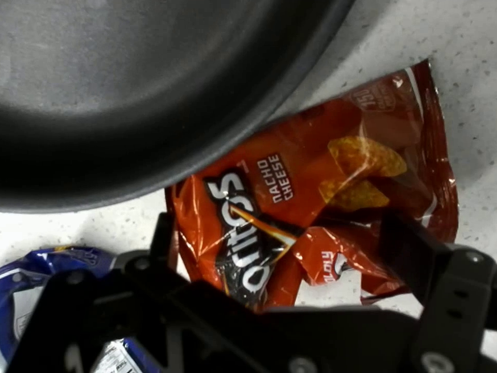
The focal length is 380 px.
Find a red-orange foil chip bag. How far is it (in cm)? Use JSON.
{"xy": [348, 161], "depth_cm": 16.4}
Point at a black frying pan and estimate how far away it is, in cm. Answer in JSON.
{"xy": [58, 104], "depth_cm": 20.0}
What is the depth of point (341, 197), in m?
0.169
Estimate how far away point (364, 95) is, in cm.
18.0
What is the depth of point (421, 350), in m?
0.072
